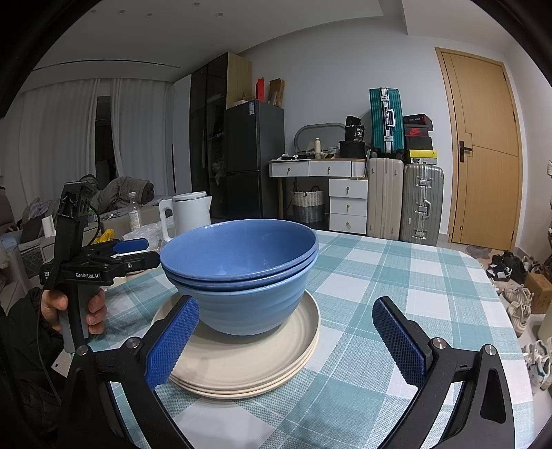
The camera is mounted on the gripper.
Q1. Find the distance between pixel column 352, row 76 and the camera. Reply in plain English.
A1. Pixel column 352, row 76 appears at a camera distance of 1.93 m.

Q2. Work out how far pixel column 378, row 220 is from the camera's viewpoint. Reply in plain English.
A2. From where the picture was taken, pixel column 378, row 220 is about 1.83 m away.

Q3. What's the depth to pixel column 360, row 394? Reply in plain English.
A3. The photo places pixel column 360, row 394 at a depth of 0.16 m.

Q4. Say how much deeper pixel column 436, row 329 sits than pixel column 344, row 383. Reply in plain English.
A4. The depth gap between pixel column 344, row 383 and the farther pixel column 436, row 329 is 0.05 m.

Q5. Depth to pixel column 393, row 82, please. Reply in plain English.
A5. The z-distance from the camera to pixel column 393, row 82 is 1.72 m.

Q6. Determine the distance from pixel column 378, row 220 to pixel column 360, row 394. Reply in plain English.
A6. The 3D distance between pixel column 378, row 220 and pixel column 360, row 394 comes to 1.87 m.

